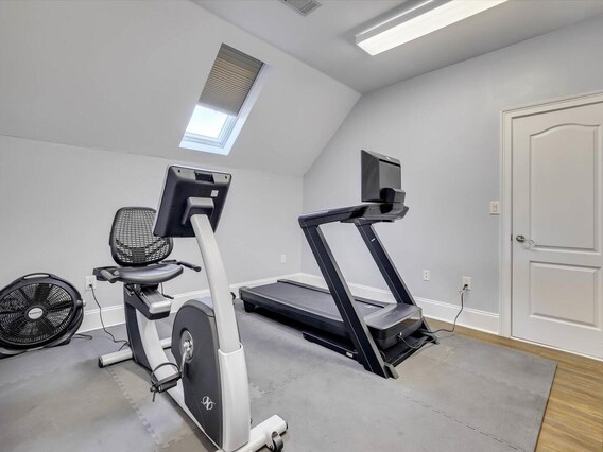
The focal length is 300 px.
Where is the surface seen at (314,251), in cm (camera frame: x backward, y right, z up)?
(-228, 11, -20)

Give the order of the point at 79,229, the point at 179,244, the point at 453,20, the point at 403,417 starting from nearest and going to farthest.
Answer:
the point at 403,417 → the point at 453,20 → the point at 79,229 → the point at 179,244

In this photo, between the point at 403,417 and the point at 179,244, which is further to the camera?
the point at 179,244

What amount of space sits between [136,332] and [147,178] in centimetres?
167

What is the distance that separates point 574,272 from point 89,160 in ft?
13.8

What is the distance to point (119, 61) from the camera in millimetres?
2403

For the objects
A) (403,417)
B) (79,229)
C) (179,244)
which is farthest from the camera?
(179,244)

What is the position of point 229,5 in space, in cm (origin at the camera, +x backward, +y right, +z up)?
(-226, -53, 165)

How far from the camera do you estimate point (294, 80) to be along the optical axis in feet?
10.5

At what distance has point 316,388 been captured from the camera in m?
1.83

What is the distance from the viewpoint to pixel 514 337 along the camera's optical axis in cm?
255

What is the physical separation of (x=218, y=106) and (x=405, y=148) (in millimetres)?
2104

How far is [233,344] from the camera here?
4.16 ft

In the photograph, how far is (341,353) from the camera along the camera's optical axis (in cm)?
227

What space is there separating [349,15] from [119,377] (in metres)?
3.03

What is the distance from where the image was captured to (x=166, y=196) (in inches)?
52.7

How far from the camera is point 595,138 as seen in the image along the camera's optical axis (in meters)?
2.19

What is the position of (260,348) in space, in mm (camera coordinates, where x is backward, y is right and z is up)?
(-2410, -322, -983)

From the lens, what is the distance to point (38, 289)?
7.48ft

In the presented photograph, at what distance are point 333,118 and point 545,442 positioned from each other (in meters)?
3.54

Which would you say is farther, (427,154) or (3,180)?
(427,154)

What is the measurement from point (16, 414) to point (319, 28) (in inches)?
125

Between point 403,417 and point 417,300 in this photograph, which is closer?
point 403,417
